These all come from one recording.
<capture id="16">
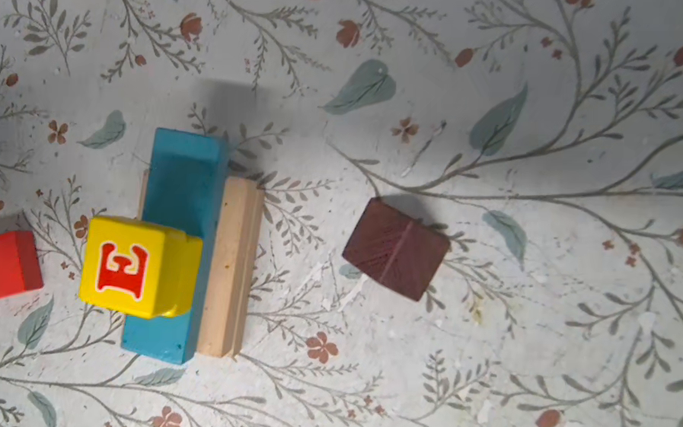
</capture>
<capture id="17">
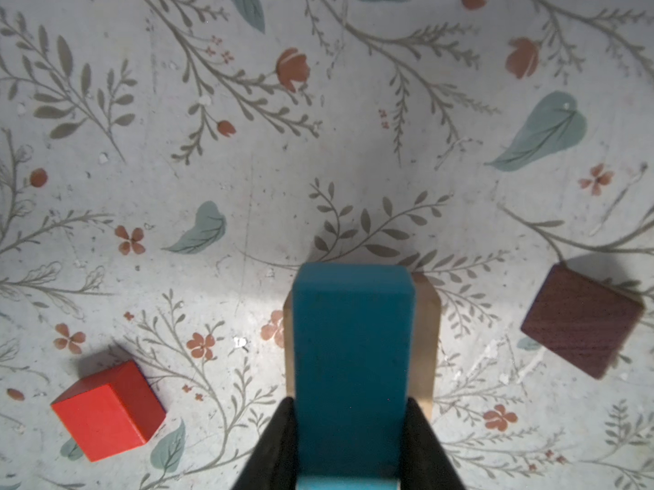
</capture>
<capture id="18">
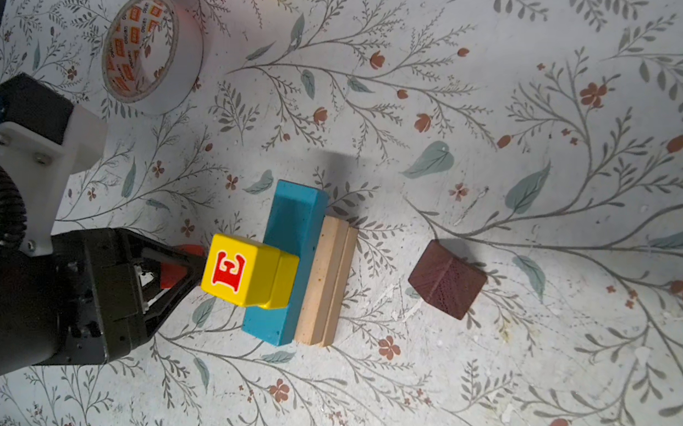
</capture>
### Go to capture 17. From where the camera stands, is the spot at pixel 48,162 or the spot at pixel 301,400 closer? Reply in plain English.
It's the spot at pixel 301,400.

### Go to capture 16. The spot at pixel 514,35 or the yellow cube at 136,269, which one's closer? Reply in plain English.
The yellow cube at 136,269.

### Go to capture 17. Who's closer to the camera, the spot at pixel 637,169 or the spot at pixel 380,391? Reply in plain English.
the spot at pixel 380,391

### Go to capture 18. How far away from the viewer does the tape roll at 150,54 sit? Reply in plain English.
I'd say 372 millimetres.

